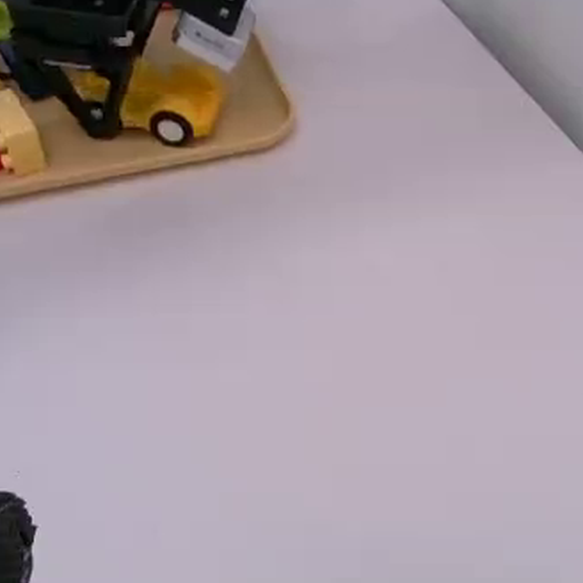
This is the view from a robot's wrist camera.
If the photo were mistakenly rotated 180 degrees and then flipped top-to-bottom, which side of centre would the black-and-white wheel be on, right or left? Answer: right
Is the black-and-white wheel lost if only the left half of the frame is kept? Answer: no
